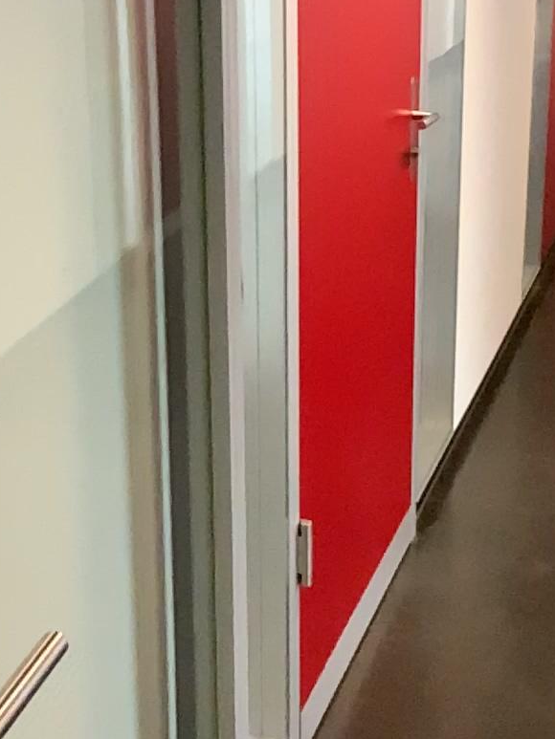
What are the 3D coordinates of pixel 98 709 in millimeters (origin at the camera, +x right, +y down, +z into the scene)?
(-209, 400, 1831)

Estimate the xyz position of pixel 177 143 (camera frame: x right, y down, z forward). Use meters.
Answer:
(-0.11, -0.25, 1.68)

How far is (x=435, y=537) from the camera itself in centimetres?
366

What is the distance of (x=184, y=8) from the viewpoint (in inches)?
64.5

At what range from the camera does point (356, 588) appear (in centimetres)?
313

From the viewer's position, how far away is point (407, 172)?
3.24 meters

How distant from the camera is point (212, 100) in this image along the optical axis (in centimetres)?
169

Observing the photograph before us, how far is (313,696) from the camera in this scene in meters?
2.90

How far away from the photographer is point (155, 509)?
71.8 inches

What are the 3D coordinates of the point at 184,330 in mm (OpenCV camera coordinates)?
(-106, -45, 1761)

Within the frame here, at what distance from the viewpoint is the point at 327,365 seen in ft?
8.96

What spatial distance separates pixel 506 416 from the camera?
437cm
